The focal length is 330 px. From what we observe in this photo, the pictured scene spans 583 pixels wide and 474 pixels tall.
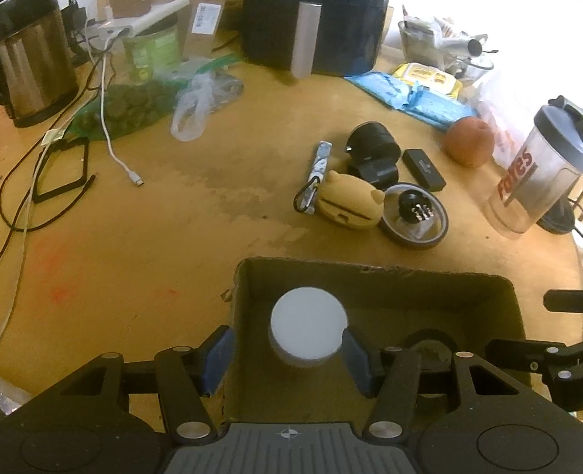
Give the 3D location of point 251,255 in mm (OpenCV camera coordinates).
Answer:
(-38, 18, 311)

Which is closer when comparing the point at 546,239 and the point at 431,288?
the point at 431,288

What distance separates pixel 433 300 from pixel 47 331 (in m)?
0.37

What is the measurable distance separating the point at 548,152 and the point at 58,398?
41.2cm

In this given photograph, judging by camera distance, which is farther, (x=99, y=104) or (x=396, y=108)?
(x=396, y=108)

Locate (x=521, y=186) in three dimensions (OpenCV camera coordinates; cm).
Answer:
(27.1, -6.5, 31.1)

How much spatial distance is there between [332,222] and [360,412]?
194 mm

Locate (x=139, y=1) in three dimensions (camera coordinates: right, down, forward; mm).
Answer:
(-217, -347, 339)

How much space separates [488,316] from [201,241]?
28.6 cm

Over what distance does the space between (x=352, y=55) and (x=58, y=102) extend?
52.6cm

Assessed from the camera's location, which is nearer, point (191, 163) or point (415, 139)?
point (191, 163)

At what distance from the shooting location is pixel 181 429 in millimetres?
57

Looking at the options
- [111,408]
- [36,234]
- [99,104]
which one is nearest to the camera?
[111,408]

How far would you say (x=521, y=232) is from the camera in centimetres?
35.1

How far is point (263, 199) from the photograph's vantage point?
35.3 centimetres

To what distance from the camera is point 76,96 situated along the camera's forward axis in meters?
0.46

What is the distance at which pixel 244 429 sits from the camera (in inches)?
2.32

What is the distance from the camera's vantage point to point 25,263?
274 millimetres

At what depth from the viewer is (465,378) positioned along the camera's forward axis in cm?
7.4

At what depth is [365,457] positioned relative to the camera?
0.162ft

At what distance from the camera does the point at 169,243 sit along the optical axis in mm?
309

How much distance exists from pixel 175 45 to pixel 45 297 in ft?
1.42

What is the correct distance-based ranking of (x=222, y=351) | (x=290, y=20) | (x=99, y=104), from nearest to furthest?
(x=222, y=351) < (x=99, y=104) < (x=290, y=20)
